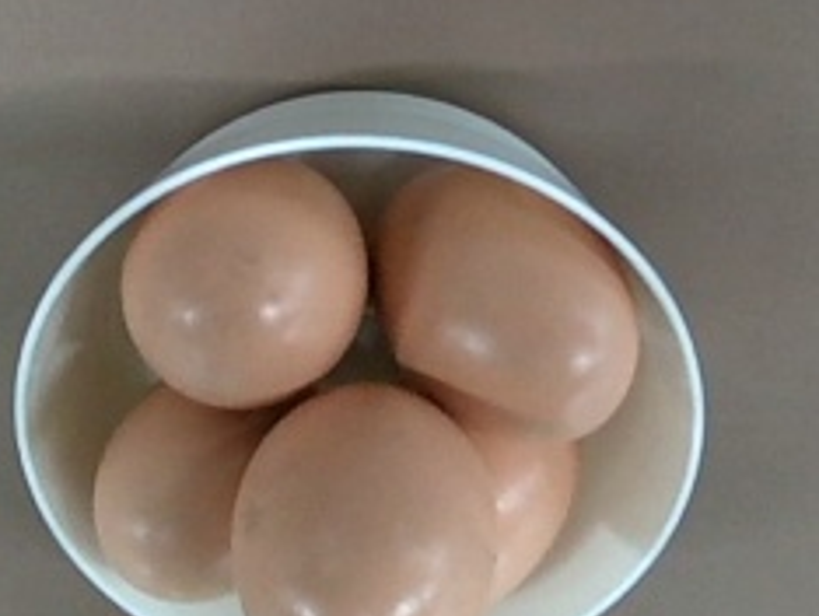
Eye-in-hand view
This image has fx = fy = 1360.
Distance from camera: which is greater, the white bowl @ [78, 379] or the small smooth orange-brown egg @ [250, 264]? The white bowl sits farther back.
